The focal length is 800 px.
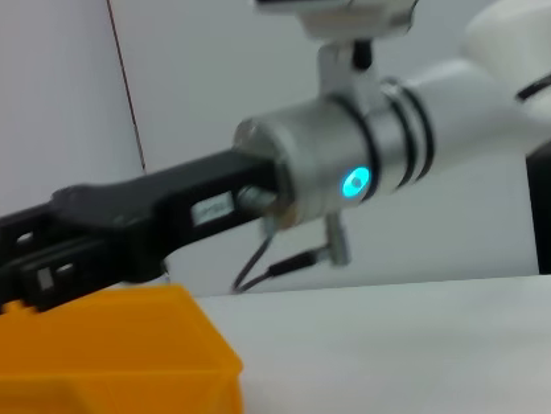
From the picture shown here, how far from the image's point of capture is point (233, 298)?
35.11 inches

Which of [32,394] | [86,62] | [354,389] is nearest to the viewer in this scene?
[32,394]

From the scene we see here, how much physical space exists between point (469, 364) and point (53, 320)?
31.8 centimetres

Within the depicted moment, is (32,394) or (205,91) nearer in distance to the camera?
(32,394)

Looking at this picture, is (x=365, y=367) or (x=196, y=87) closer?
(x=365, y=367)

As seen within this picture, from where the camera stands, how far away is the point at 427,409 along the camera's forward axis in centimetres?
57.9

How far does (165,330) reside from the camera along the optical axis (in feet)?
1.843

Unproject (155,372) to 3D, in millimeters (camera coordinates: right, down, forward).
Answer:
(-85, 116, 569)

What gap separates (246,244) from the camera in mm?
882

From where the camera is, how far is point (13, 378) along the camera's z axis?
0.449 meters

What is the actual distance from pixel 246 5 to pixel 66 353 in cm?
40.1

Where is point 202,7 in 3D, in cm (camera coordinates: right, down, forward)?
(-7.5, -20.6, 82.5)

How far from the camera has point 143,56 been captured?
0.856 meters

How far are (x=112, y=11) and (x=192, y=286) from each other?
1.034ft

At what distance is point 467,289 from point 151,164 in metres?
0.361

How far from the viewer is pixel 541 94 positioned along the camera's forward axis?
43.8 centimetres

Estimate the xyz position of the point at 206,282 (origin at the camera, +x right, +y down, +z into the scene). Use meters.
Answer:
(-0.078, 0.085, 0.908)

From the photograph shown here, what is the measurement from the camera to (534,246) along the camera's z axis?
31.66 inches

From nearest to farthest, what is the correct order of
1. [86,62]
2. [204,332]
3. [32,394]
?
[32,394]
[204,332]
[86,62]

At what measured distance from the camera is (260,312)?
0.828m

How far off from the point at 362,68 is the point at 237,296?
0.527 meters

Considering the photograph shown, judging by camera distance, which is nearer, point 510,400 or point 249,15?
point 510,400

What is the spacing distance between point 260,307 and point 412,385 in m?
0.261
